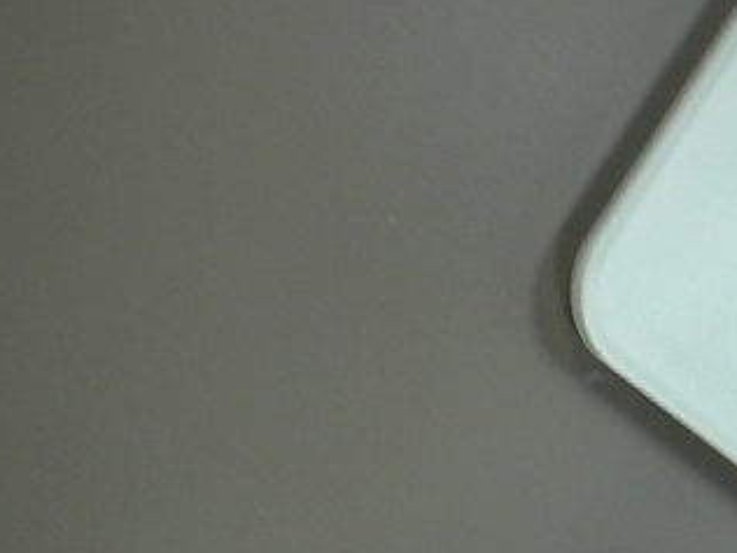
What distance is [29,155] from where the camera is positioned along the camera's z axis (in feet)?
1.026

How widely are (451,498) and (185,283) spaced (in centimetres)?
12.8

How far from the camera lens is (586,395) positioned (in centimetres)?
41.3

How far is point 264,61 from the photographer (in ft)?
1.125

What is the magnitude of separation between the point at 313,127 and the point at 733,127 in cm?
17.4

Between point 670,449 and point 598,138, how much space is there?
0.414 feet

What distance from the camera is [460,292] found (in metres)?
0.384

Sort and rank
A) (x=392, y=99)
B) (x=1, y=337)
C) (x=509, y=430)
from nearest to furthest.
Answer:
(x=1, y=337)
(x=392, y=99)
(x=509, y=430)

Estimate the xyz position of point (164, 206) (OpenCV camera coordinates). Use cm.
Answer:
(-6.3, -2.2, 33.3)

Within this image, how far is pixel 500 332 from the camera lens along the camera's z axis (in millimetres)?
393

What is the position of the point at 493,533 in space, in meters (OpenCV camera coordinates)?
(0.045, 0.094, 0.401)

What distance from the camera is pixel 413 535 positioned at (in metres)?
0.386

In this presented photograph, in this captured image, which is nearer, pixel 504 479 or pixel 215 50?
pixel 215 50

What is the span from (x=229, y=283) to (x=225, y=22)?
8.2 cm

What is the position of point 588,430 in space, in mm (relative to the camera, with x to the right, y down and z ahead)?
(82, 58, 415)

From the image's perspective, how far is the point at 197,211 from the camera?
0.338m

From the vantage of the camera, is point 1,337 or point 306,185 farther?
point 306,185

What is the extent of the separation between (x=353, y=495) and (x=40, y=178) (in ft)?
0.495

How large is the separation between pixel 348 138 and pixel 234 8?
5.6 centimetres

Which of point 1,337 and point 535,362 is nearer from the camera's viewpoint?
point 1,337

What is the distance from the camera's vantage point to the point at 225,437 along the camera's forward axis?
1.148ft

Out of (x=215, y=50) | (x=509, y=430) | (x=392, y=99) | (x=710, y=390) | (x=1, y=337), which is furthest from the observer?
(x=710, y=390)

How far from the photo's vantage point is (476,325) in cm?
38.8
